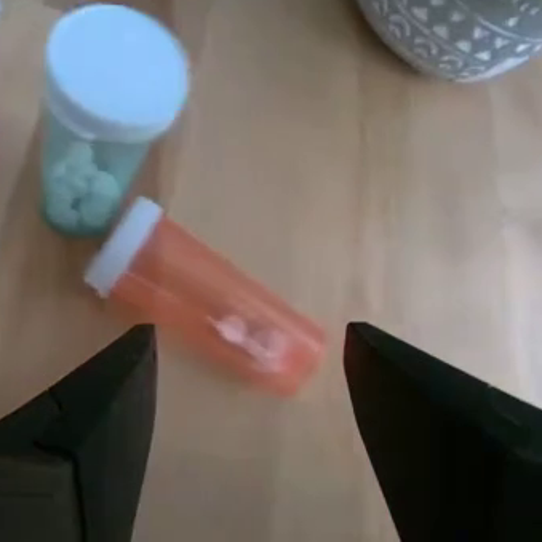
Input: With x set to the upright teal bottle at (95, 119)'s center column, would img[:, x:] contain the toppled orange bottle at (208, 301)'s center?
a) yes
b) no
Output: a
Input: Which way, rightward or leftward in the camera's view, must the upright teal bottle at (95, 119) be slid to knock into the toppled orange bottle at (208, 301)?
a) leftward
b) rightward
Output: b
Input: Rebuilding this photo as paper cutout layers, should the upright teal bottle at (95, 119) be placed behind the toppled orange bottle at (208, 301)?
a) yes
b) no
Output: b
Input: Could the gripper sweep through the whole right half of the photo and hit the part of the plant pot at (456, 13)?
a) yes
b) no
Output: a
